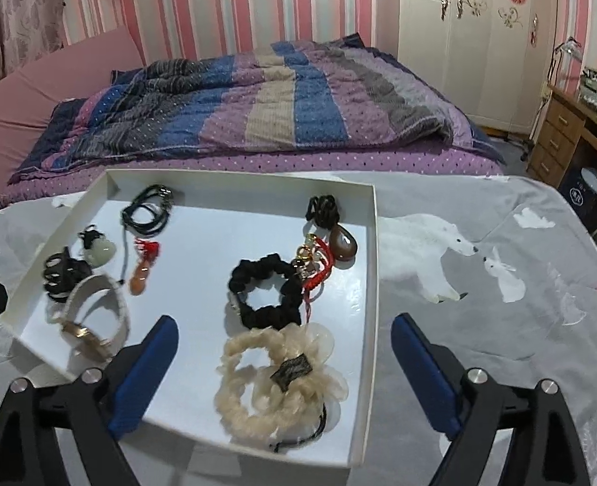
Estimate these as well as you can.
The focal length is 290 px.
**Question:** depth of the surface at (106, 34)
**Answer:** about 1.543 meters

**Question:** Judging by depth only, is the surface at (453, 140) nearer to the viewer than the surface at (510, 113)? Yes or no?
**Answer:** yes

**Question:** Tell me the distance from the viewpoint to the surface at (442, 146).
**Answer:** about 0.876 meters

